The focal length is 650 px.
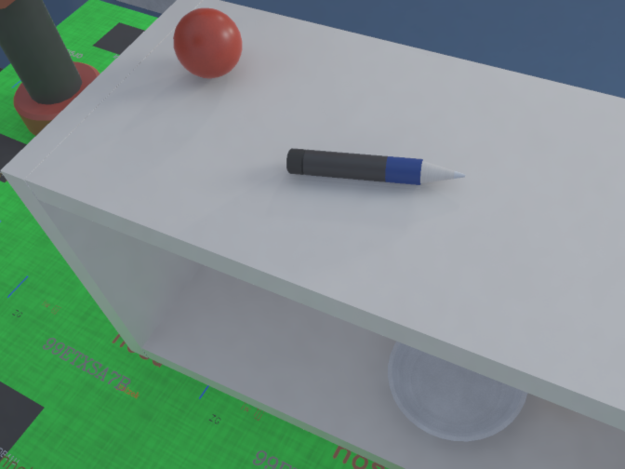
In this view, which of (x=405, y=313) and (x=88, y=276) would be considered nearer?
(x=405, y=313)

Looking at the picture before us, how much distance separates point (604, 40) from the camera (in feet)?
6.865

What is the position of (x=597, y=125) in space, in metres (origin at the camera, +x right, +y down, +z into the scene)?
(0.154, -0.059, 0.343)

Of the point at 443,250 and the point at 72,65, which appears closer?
the point at 443,250

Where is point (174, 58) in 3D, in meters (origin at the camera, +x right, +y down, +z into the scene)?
(-0.087, -0.111, 0.415)

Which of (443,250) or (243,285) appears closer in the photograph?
(443,250)

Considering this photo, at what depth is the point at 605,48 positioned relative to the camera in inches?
81.40

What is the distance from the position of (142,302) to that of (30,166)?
164 millimetres

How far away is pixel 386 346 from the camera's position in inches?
19.61

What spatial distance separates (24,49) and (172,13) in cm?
26.0

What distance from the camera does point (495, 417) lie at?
17.51 inches

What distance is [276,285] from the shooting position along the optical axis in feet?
1.030

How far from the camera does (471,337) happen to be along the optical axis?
0.908ft

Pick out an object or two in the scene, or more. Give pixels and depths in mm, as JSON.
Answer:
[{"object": "ball", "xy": [207, 43], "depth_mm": 368}, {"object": "marker", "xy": [365, 167], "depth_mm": 327}]

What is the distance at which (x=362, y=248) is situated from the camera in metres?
0.311

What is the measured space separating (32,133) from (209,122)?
16.46 inches

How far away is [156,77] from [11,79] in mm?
456

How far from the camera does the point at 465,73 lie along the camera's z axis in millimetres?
379
